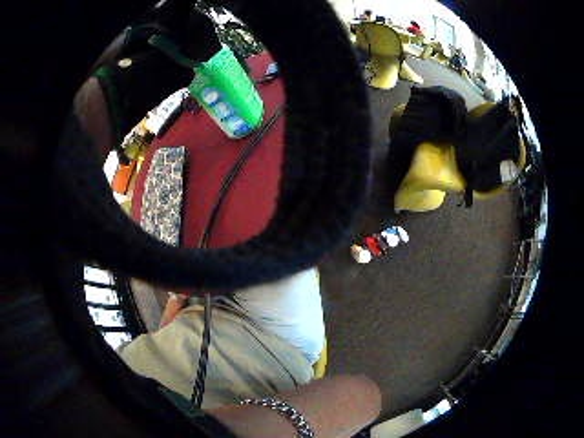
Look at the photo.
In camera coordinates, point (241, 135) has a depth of 20.3 centimeters.
